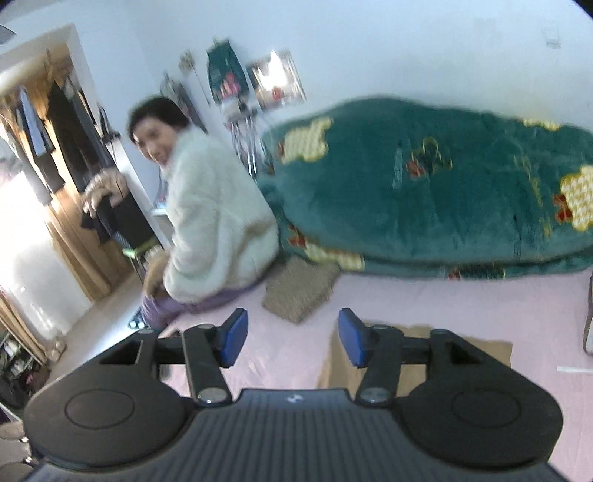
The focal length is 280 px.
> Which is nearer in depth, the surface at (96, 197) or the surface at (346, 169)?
surface at (346, 169)
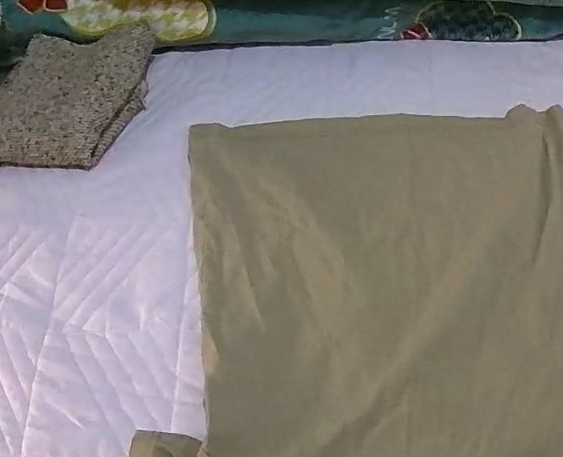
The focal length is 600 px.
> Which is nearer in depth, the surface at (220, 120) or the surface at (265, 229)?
surface at (265, 229)
